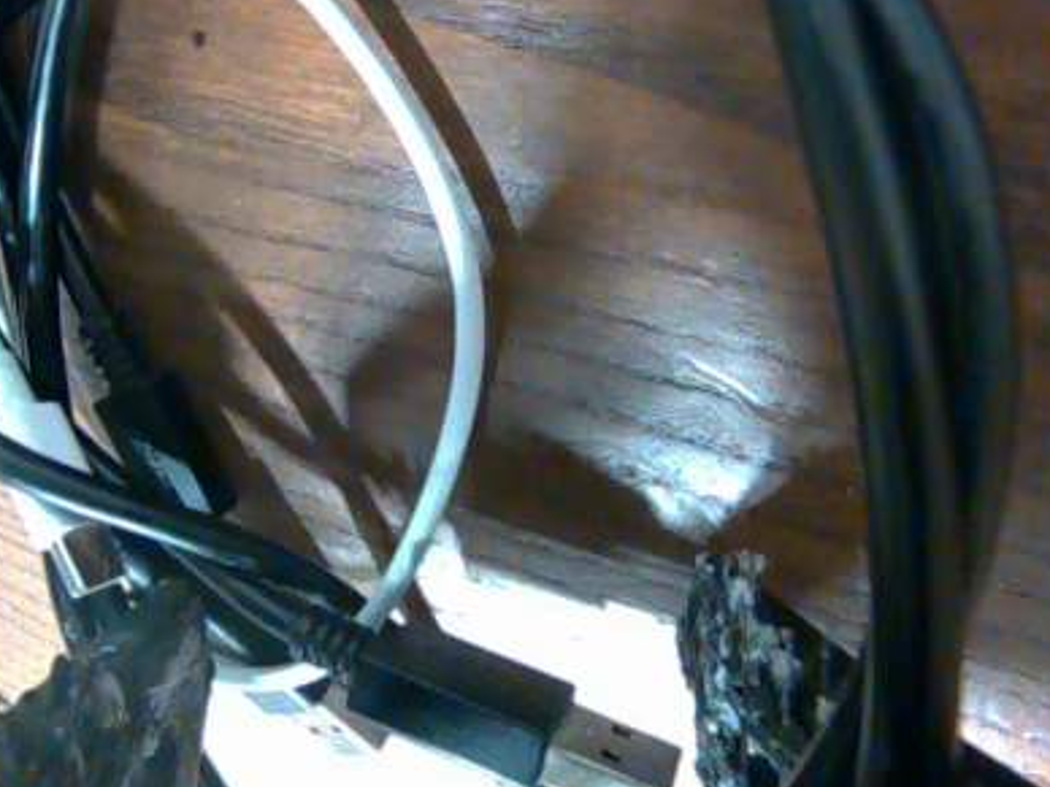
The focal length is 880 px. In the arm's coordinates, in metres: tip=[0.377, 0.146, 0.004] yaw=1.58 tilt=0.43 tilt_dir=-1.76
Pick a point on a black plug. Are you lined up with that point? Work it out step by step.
Black plug: at (464, 707)
Going straight down, the gripper lands at: (448, 632)
Offset right in the image ≈ 0.004 m
Offset up in the image ≈ -0.006 m
Image right, in the arm's axes = (cos(yaw), sin(yaw)) = (cos(1.58), sin(1.58)) = (-0.009, 1.000)
Image up, in the arm's axes = (-sin(yaw), cos(yaw)) = (-1.000, -0.009)
Move = offset right * image right + offset up * image up = 0.004 * (-0.009, 1.000) + (-0.006) * (-1.000, -0.009) = (0.006, 0.004) m
Goal = tip + move = (0.377, 0.146) + (0.006, 0.004) = (0.383, 0.150) m
Length of the move = sqrt(0.006^2 + 0.004^2) = 0.007 m
Lined up (within 0.02 m)? 0.007 < 0.02, so yes
